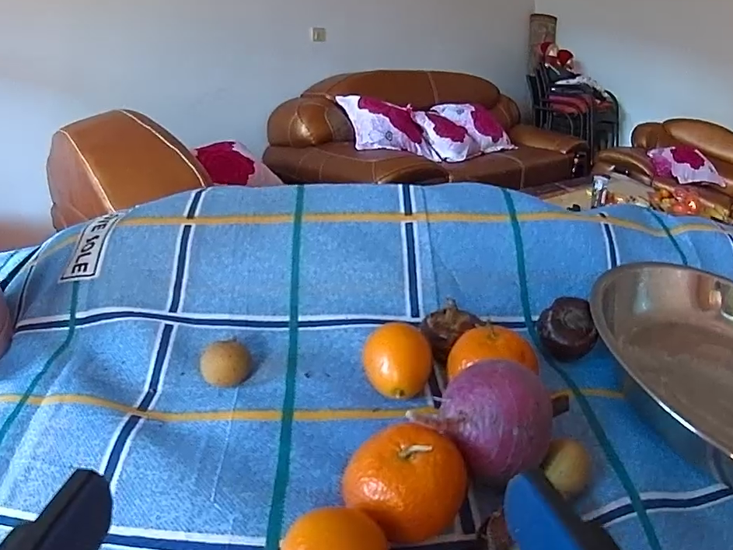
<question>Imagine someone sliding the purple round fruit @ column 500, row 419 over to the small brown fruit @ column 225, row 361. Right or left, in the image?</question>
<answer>left</answer>
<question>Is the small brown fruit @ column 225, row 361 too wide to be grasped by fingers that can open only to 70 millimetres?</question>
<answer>no</answer>
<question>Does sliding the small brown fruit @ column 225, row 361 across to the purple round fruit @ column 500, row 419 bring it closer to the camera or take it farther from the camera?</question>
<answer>closer</answer>
